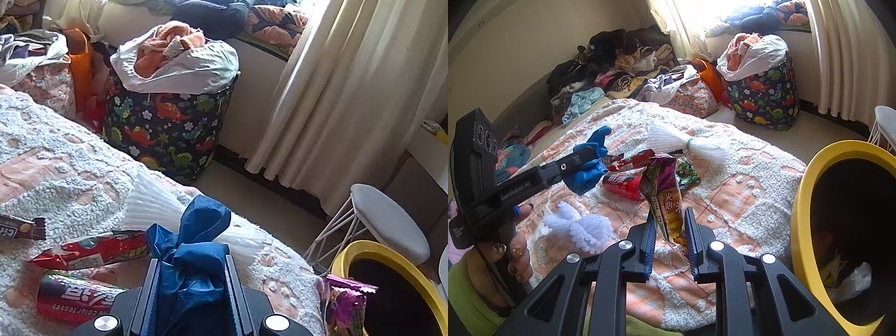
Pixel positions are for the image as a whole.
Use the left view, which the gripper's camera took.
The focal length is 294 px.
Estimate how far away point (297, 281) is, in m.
0.305
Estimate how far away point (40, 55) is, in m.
1.018
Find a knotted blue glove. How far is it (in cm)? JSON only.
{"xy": [193, 291], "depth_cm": 9.5}
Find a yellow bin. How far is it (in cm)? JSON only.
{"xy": [416, 277], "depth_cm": 35.9}
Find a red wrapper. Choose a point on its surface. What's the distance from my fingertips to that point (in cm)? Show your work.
Where the fingertips would meet: pixel (186, 276), depth ≈ 13.1 cm
Red wrapper: pixel (93, 254), depth ≈ 20.9 cm
Ahead = object depth − fingertip depth = 20.9 − 13.1 = 7.8 cm
Right of the fingertips ≈ -7.0 cm
Down from the fingertips ≈ 0.6 cm
Total distance = √(ahead² + right² + down²) = √(7.8² + (-7.0)² + 0.6²) = 10.5 cm
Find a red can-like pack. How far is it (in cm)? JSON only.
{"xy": [74, 301], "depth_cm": 17.1}
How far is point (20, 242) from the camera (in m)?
0.206
